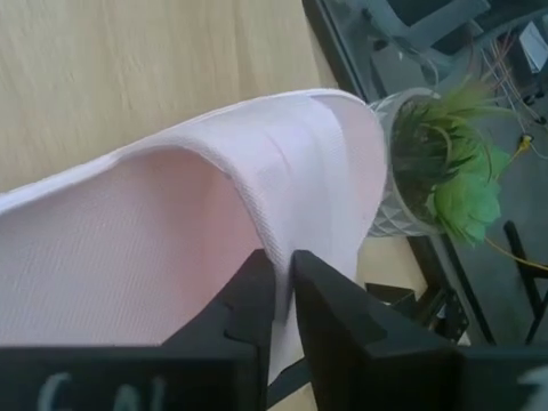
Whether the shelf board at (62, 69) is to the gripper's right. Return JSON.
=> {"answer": false}
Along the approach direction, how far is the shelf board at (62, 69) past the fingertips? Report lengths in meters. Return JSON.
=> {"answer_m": 0.062}
